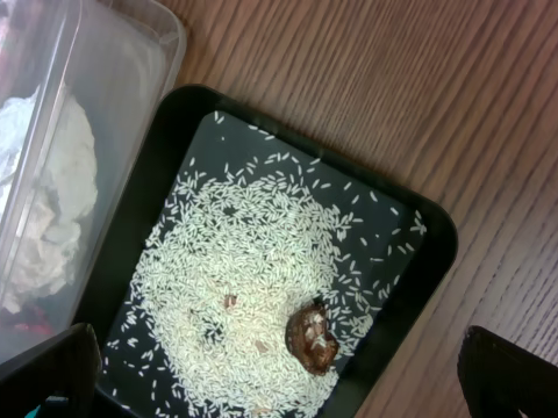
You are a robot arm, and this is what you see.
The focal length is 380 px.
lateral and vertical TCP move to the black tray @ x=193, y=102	2 in to the left; 1 in up
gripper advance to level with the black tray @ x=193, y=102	7 in
